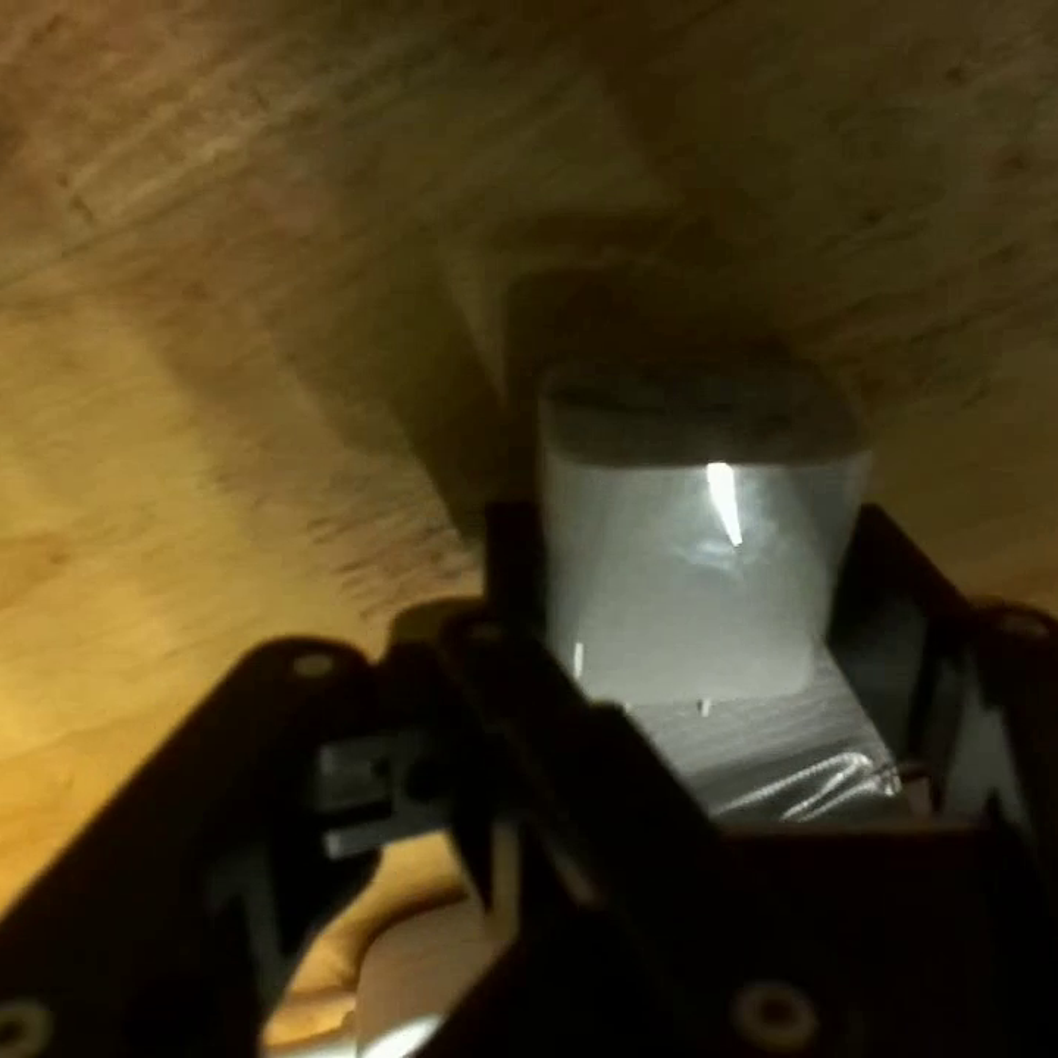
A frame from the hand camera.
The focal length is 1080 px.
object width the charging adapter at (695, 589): 0.039 meters.
